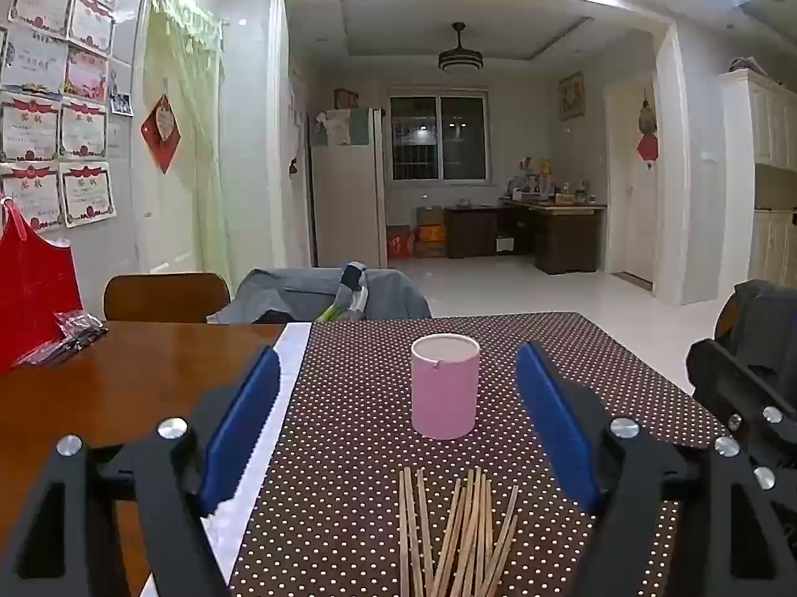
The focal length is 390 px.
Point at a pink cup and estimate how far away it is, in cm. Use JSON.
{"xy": [443, 360], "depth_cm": 40.1}
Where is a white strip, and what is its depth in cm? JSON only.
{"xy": [225, 528], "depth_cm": 26.4}
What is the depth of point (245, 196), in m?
2.285
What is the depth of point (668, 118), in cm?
237.8
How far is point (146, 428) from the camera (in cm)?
39.8
